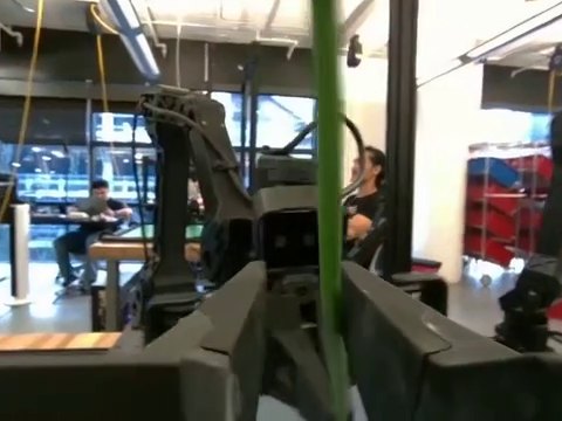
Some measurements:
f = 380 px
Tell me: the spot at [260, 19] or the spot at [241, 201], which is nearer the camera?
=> The spot at [241, 201].
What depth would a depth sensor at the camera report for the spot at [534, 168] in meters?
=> Roughly 4.11 metres.
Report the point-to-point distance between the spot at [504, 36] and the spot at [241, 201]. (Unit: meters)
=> Roughly 4.73 metres.
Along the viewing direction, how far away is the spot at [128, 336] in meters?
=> Roughly 0.63 metres.
